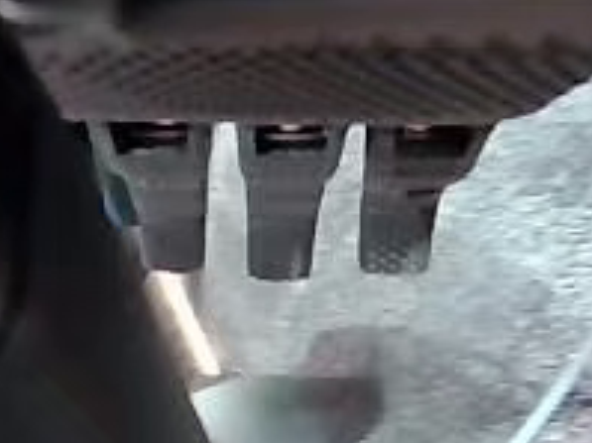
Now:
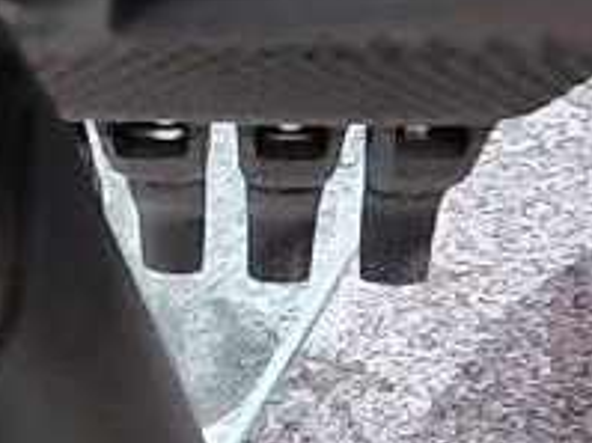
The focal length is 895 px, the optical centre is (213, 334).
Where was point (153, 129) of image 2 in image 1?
on the gripper
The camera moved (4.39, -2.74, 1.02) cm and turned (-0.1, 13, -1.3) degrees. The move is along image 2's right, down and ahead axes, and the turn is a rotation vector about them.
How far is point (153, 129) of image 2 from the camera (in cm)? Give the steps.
Same point in image 1: it moves with the camera, so can't triangulate
Estimated depth ≈ 13.2 cm
